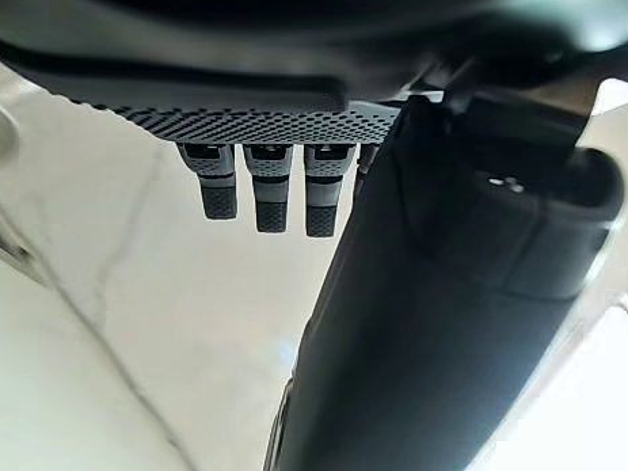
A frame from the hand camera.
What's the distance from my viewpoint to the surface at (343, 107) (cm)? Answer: about 7.0 centimetres
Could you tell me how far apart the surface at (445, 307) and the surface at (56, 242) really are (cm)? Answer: about 74.1 centimetres
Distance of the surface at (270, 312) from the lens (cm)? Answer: about 73.4 centimetres
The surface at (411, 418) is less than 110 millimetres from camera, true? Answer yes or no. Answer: yes
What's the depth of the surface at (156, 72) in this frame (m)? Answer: about 0.060 metres
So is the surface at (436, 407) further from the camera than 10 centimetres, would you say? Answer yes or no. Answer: no
